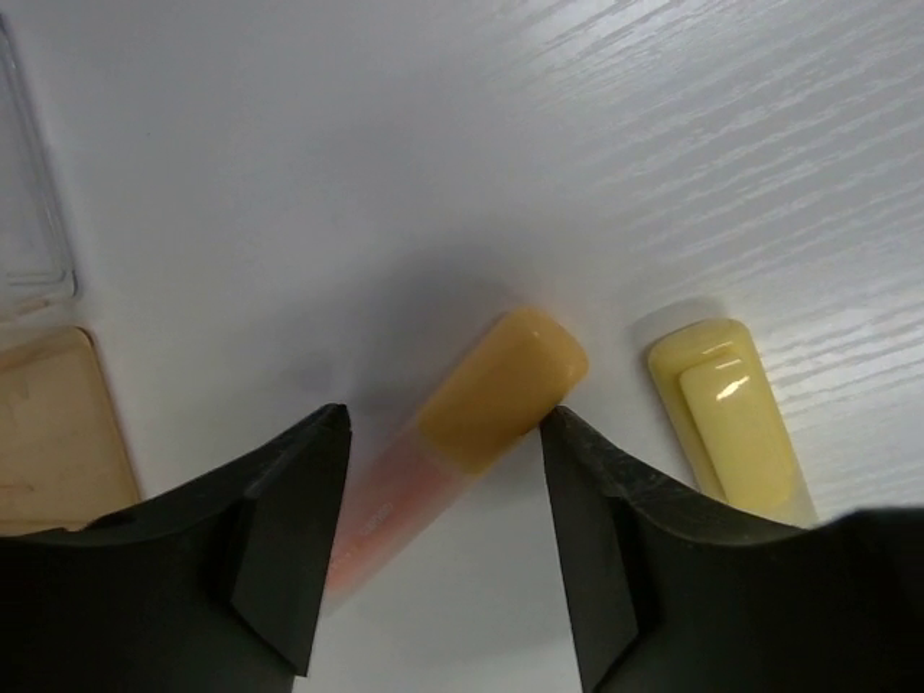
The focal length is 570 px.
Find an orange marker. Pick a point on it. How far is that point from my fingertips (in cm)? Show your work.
Where the fingertips would meet: pixel (443, 416), depth ≈ 14.9 cm
Orange marker: pixel (524, 367), depth ≈ 13.0 cm
Forward = object depth - fingertip depth = 13.0 - 14.9 = -1.9 cm
Right of the fingertips ≈ 1.9 cm
Down from the fingertips ≈ -1.3 cm
Total distance = √(forward² + right² + down²) = √((-1.9)² + 1.9² + (-1.3)²) = 3.0 cm
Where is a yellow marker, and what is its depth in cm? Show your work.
Position in the image: (708, 371)
Edge pixels: (685, 450), (779, 413)
Size in the image = √((779 - 685)² + (450 - 413)²) = 101 px
Real size ≈ 2.2 cm
Depth = focal length × real size / size in the image = 570 × 2.2 / 101 = 12.4 cm
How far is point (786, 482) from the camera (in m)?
0.132
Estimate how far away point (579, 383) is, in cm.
14.4
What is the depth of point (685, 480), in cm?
14.8
